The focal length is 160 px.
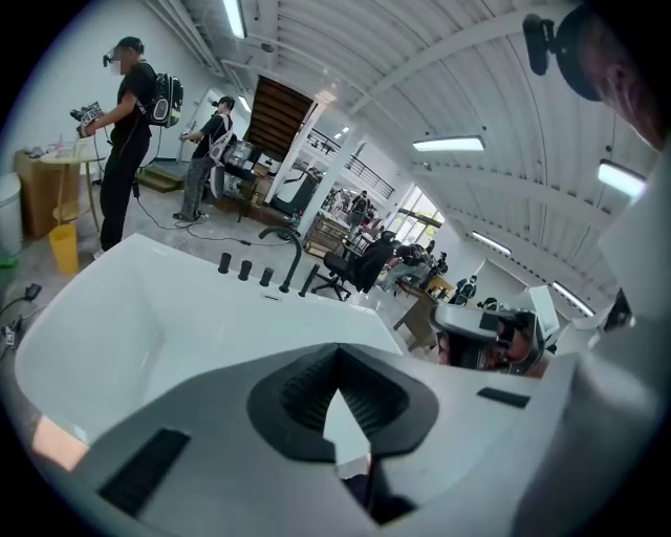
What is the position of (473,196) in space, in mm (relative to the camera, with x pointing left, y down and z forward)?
(-2347, -1253, 2192)

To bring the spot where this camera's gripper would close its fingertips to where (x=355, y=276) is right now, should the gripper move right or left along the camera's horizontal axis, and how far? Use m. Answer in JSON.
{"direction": "right", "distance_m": 0.157}

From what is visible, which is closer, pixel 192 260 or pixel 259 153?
pixel 192 260

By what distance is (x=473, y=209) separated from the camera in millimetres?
2539

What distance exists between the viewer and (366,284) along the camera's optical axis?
1.584 m

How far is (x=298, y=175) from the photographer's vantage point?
2595mm

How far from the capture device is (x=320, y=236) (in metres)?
2.523

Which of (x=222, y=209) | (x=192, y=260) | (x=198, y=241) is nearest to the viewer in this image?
(x=192, y=260)

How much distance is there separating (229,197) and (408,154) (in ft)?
10.180

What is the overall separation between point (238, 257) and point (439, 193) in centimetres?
391.0

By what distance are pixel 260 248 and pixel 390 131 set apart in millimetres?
2657

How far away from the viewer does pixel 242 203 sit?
2127 mm

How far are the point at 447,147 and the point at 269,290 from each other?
216.4cm

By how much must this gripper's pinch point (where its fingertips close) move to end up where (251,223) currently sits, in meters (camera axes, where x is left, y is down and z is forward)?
(1.387, -0.732, 2.134)

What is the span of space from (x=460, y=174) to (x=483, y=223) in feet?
5.113

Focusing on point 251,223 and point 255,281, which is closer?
point 255,281

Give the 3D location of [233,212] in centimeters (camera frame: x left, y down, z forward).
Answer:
(166.2, -86.2, 214.5)

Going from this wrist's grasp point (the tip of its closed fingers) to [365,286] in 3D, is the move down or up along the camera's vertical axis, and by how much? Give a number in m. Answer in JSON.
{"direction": "down", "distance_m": 0.142}

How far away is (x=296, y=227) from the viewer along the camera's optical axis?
2.679 meters

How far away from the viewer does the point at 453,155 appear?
65.33 inches

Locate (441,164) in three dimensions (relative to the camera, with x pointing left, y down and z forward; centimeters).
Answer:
(-162.8, -165.9, 203.5)

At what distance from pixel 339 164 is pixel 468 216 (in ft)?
9.704

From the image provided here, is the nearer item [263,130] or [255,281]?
[255,281]

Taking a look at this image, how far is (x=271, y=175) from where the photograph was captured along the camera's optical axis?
2.646 meters

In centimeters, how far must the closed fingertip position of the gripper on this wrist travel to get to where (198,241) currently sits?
182.8

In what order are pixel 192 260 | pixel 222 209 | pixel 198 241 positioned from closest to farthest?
1. pixel 192 260
2. pixel 198 241
3. pixel 222 209

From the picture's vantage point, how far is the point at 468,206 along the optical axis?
2601 millimetres
